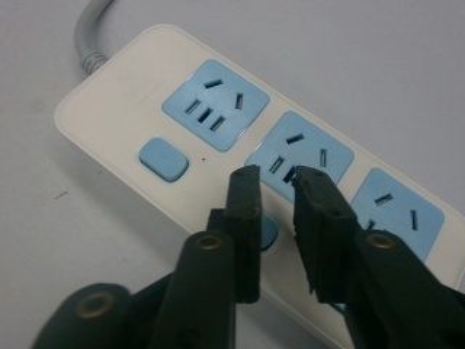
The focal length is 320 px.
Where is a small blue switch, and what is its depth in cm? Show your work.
Location: (160, 156)
Opposite edges: (146, 145), (182, 174)
Apparent size = sqrt((182 - 146)^2 + (174 - 145)^2) = 46 px
Real size ≈ 1.8 cm
Distance from the camera = focal length * real size / apparent size = 320 * 1.8 / 46 = 12.5 cm
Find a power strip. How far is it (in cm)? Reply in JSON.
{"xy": [172, 115], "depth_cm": 12.8}
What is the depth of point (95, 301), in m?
0.057
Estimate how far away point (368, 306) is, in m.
0.062
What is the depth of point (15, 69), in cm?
16.3
